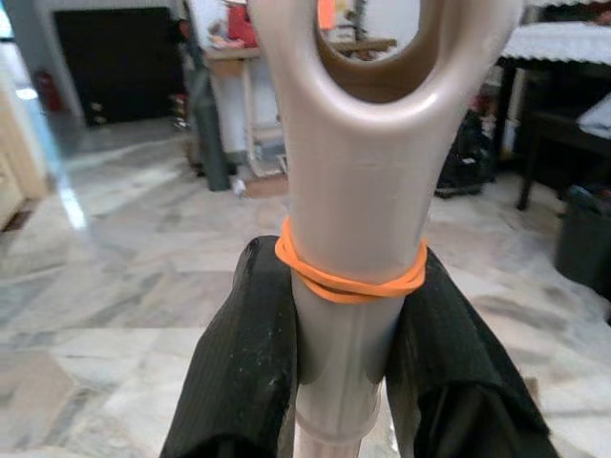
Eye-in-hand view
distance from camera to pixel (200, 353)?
2.5 inches
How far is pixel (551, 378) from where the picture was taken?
40.1 inches
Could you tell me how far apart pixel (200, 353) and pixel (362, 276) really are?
1.2 inches
